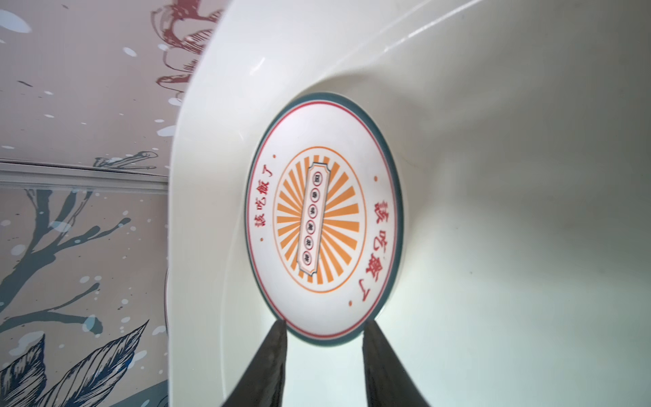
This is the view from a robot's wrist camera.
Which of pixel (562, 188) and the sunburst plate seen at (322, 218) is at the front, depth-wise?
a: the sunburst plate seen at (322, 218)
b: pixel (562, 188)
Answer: b
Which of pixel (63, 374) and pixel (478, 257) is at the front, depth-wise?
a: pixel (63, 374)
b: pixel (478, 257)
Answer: b
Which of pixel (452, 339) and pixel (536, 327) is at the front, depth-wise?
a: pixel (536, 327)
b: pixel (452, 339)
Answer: a
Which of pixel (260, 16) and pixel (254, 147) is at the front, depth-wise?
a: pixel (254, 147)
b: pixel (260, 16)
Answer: b
